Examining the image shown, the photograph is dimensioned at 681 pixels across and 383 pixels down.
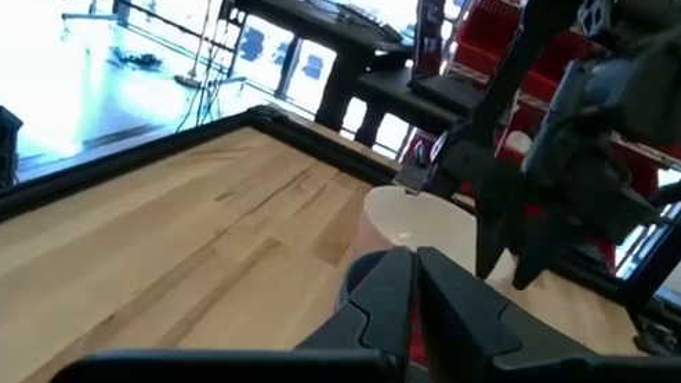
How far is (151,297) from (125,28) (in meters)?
3.610

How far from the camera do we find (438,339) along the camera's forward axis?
0.260 feet

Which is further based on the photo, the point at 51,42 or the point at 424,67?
the point at 51,42

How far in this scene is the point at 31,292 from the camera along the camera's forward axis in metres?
0.353

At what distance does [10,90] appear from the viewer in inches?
86.17

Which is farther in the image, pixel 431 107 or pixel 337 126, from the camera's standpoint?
pixel 337 126

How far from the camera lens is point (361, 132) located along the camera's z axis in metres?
1.169

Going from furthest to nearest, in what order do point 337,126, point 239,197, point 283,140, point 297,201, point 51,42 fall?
point 51,42, point 337,126, point 283,140, point 297,201, point 239,197

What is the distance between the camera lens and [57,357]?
1.035ft

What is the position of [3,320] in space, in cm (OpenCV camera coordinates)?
(-23.6, 9.0, 32.5)

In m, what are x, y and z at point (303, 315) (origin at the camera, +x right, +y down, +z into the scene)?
(-0.035, 0.120, 0.435)

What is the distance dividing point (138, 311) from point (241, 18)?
0.991m

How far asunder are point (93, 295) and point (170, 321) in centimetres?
6.4

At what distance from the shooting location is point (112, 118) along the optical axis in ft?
7.634

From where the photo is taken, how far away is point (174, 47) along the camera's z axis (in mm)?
3342

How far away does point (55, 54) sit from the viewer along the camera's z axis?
107.65 inches

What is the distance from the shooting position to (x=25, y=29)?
286.9 cm

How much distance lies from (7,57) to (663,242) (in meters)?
3.021

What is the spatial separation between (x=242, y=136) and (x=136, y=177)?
25.0 centimetres

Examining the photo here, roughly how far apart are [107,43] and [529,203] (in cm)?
344.9

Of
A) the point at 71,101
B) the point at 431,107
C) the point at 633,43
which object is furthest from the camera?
the point at 71,101

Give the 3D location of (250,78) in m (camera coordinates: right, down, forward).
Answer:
(-0.684, -0.870, 3.473)
